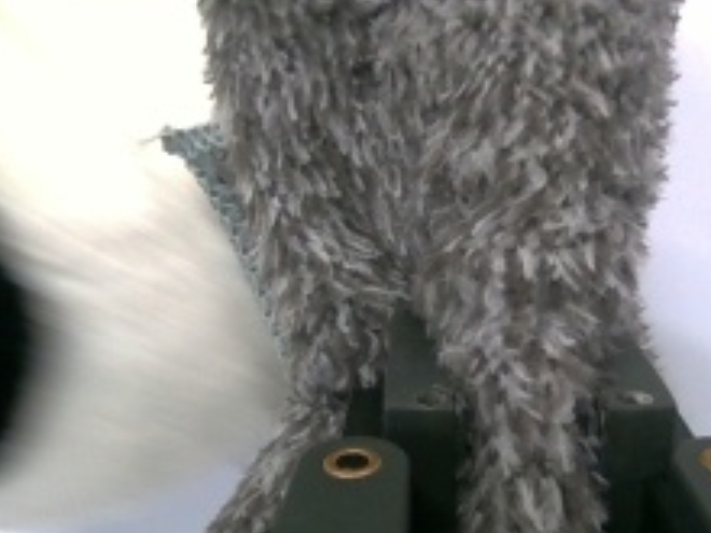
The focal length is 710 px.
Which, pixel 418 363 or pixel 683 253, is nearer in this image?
pixel 418 363

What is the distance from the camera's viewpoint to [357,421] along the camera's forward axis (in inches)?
3.48

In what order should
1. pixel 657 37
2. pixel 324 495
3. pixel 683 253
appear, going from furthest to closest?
pixel 683 253 > pixel 657 37 > pixel 324 495

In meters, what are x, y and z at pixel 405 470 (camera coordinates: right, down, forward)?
(0.005, 0.021, 0.070)

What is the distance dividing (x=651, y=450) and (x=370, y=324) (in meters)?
0.043

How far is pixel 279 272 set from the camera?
10.6 cm

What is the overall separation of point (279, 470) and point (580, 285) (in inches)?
1.90

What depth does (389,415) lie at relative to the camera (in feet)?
0.253

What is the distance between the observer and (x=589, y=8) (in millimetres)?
86

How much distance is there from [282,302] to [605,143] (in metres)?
0.051

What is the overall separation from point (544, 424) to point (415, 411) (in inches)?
0.56

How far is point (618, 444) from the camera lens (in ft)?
0.238

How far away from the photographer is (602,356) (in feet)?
0.266

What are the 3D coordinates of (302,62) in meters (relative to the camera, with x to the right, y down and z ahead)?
(-0.007, -0.029, 0.104)

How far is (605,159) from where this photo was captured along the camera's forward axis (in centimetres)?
8.5

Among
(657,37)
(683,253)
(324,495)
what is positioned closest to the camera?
(324,495)

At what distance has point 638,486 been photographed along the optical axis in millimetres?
73

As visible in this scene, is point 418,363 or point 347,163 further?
point 347,163

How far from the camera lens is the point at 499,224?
0.086 m

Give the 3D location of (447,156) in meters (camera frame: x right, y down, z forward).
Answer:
(0.012, -0.014, 0.092)
